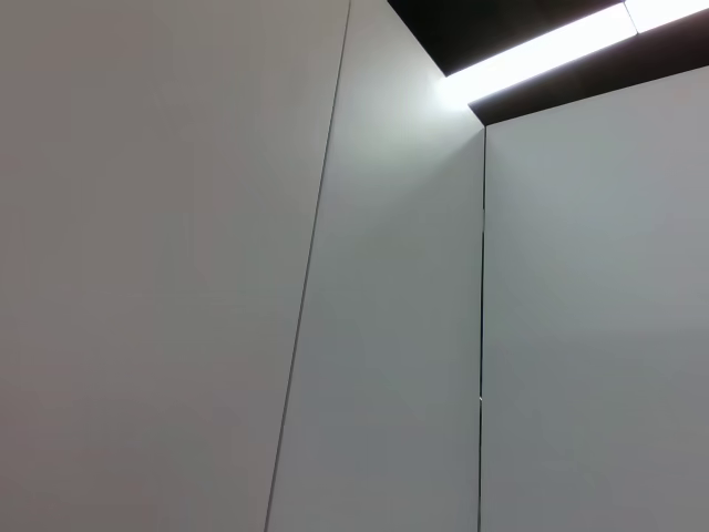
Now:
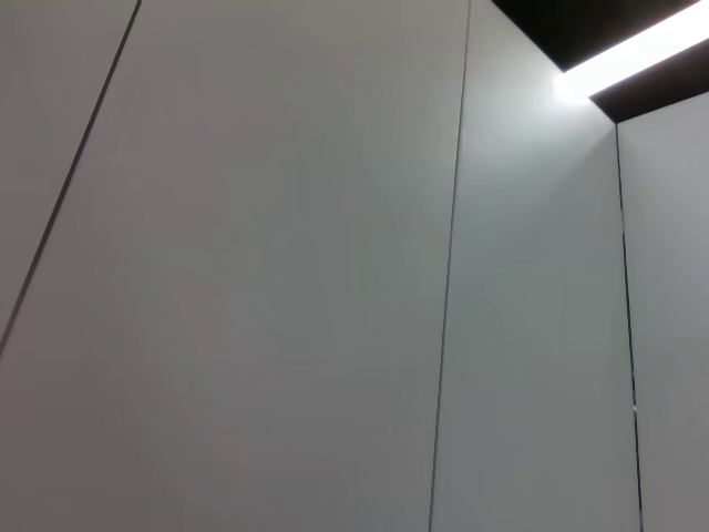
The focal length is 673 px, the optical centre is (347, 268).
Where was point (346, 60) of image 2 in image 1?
[213, 30]
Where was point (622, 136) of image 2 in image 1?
[490, 138]
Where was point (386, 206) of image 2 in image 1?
[248, 188]
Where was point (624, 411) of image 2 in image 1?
[474, 404]
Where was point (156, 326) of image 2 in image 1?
out of view
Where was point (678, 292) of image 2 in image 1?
[531, 292]
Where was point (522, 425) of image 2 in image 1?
[375, 416]
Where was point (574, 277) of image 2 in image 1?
[436, 273]
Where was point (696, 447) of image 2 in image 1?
[537, 440]
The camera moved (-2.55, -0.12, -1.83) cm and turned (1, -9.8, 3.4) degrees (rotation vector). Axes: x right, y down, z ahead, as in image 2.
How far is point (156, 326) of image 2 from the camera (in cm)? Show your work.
Same point in image 1: out of view, so can't triangulate
Depth by eye ≈ 45.7 cm
